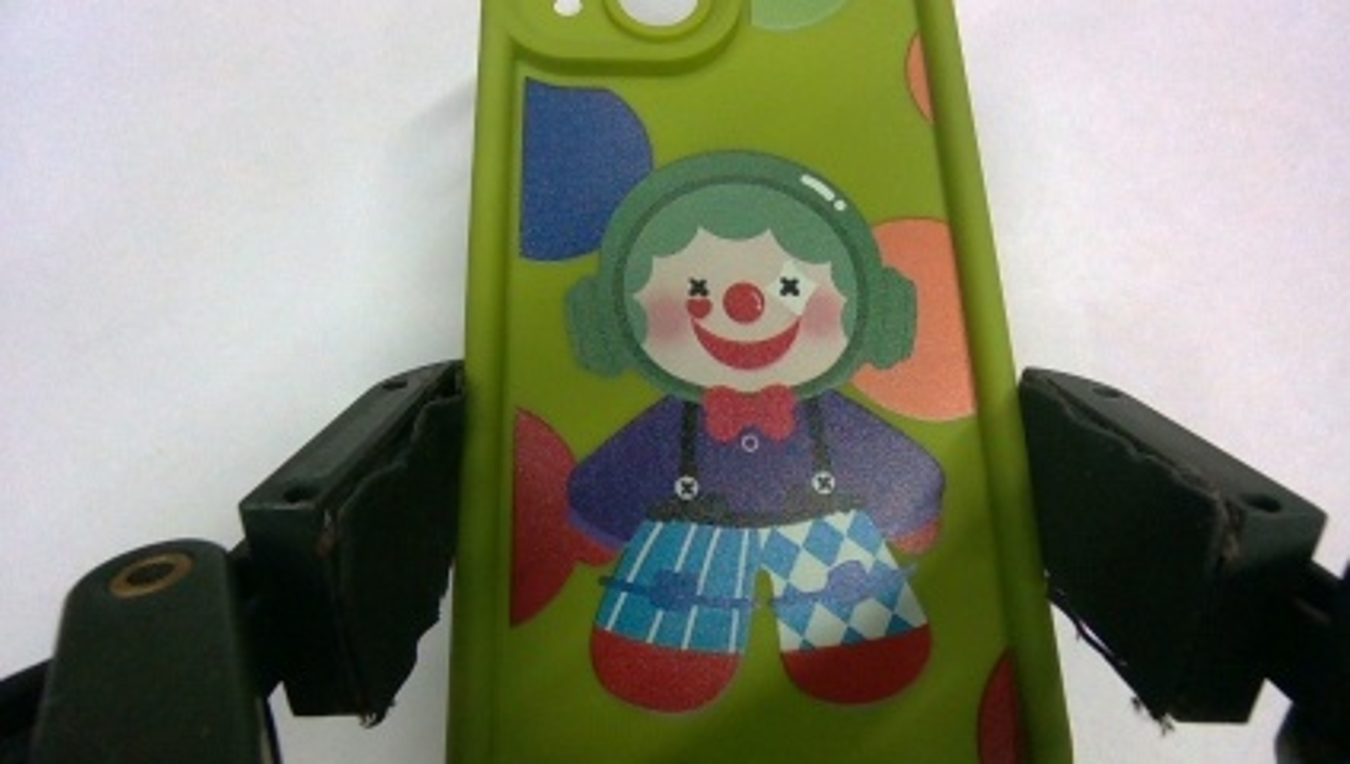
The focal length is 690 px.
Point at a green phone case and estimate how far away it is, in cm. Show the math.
Location: (753, 580)
Edge pixels: (469, 382), (1014, 382)
Size in pixels = 1014 - 469 = 545 px
Actual size ≈ 6.8 cm
Depth = focal length * actual size / size in pixels = 690 * 6.8 / 545 = 8.6 cm
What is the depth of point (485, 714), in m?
0.08
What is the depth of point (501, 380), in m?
0.09
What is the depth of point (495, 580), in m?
0.08
